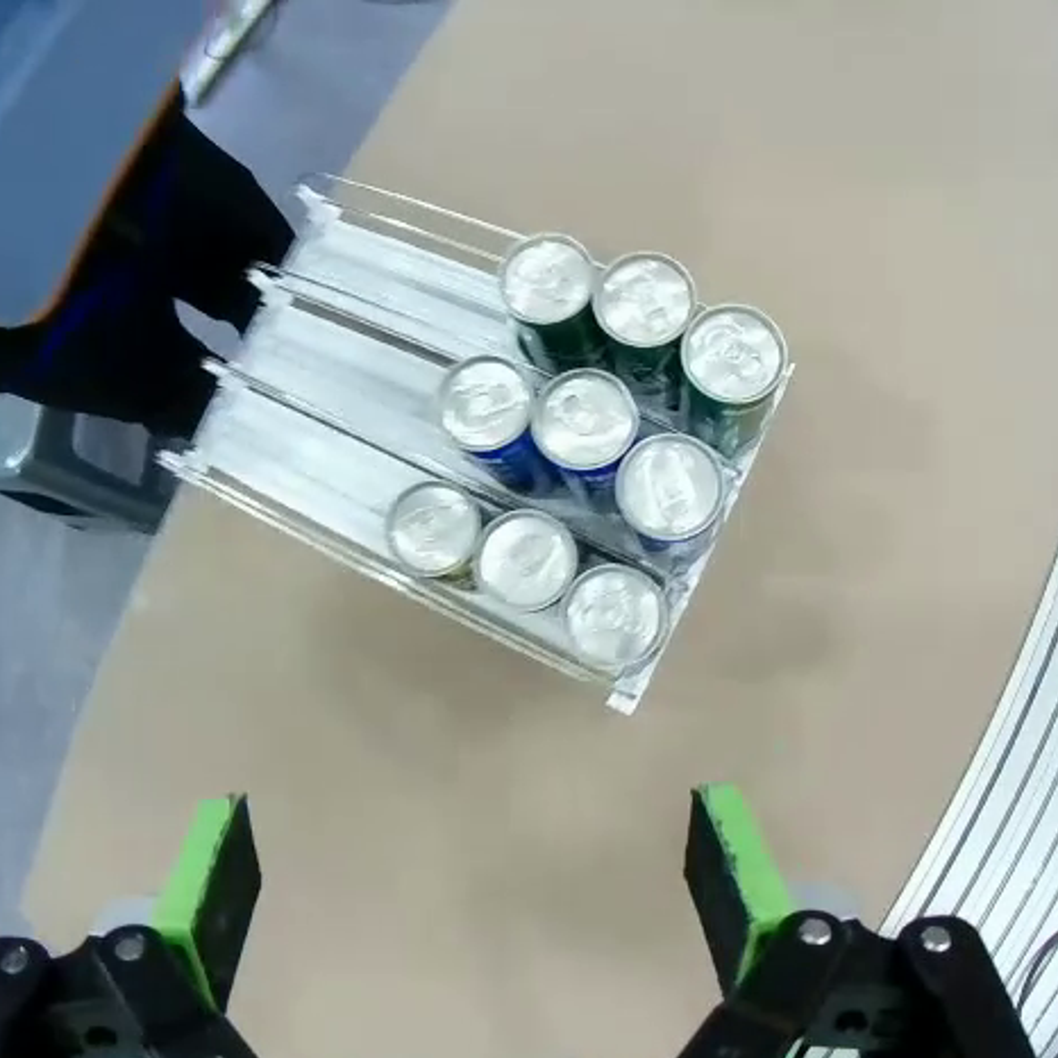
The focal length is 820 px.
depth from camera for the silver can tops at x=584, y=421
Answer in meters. It's roughly 0.393 m from the lens.
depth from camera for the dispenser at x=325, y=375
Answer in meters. It's roughly 0.582 m from the lens.
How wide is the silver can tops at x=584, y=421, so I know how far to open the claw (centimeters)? Looks like 5.2 cm.
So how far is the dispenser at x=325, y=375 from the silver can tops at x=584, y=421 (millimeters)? Looks like 257 mm.
